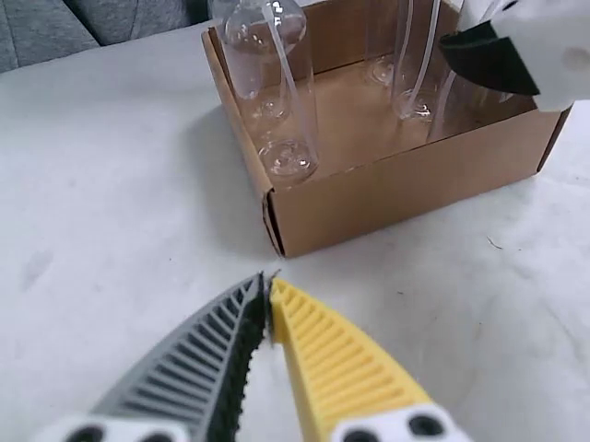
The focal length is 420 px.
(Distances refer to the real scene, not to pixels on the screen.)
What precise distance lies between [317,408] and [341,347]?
20 millimetres

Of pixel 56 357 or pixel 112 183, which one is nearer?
pixel 56 357

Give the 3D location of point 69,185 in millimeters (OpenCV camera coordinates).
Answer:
(-179, -29, 328)

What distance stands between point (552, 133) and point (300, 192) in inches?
6.33

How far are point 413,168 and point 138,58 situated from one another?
337mm

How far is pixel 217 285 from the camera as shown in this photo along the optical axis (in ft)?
0.817

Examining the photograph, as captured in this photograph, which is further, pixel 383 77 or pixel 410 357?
pixel 383 77

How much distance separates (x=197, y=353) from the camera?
0.099 meters

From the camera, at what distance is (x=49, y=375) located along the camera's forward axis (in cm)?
22.8

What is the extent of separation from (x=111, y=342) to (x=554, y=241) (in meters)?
0.260

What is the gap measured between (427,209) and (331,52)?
19.1cm

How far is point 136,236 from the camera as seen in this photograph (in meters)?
0.283

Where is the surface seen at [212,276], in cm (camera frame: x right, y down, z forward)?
(-5.2, 3.3, 25.4)

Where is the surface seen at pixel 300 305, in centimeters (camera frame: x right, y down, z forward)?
(0.1, 2.6, 12.8)

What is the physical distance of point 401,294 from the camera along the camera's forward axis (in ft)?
0.771

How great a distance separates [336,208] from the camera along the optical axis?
241 mm

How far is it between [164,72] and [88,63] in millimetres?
95

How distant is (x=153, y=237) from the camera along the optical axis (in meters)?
0.281

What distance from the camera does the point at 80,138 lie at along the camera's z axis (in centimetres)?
36.7

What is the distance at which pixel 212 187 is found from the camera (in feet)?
1.000

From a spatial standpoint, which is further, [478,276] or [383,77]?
[383,77]
